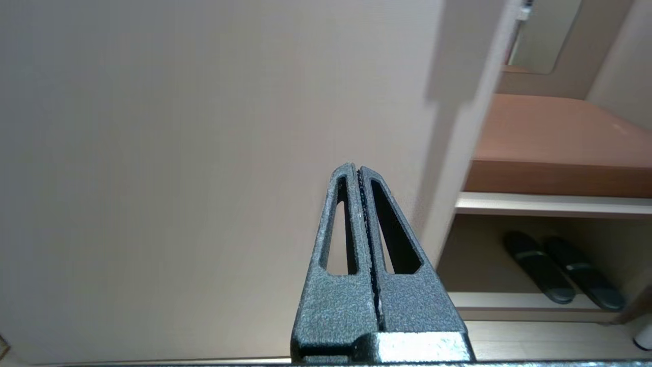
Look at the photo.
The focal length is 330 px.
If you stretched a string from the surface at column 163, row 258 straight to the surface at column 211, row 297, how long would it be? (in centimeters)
Somewhere around 13.8 cm.
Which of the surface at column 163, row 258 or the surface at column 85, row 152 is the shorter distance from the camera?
The nearer one is the surface at column 85, row 152.
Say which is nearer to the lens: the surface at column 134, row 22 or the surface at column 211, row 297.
The surface at column 134, row 22 is in front.
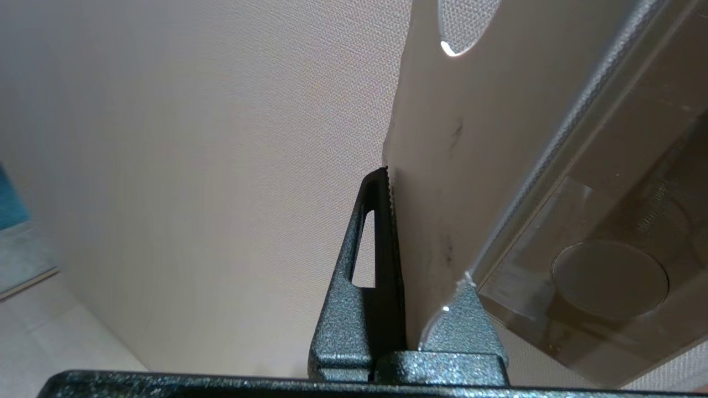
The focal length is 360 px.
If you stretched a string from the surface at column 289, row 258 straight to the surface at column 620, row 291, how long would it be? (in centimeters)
Somewhere around 19.5 cm.
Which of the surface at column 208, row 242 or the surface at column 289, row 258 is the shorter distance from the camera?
The nearer one is the surface at column 289, row 258.
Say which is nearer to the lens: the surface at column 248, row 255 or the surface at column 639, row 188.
The surface at column 639, row 188 is in front.
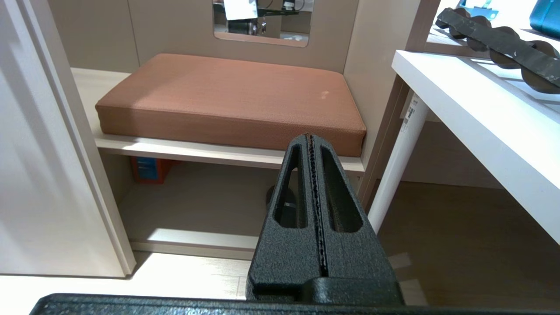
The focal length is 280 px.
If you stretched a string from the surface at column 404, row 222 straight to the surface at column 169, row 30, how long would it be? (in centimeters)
Somewhere around 116.7 cm.
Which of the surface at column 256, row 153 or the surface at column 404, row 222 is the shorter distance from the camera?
The nearer one is the surface at column 256, row 153.
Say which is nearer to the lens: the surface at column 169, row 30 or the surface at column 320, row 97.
The surface at column 320, row 97 is in front.
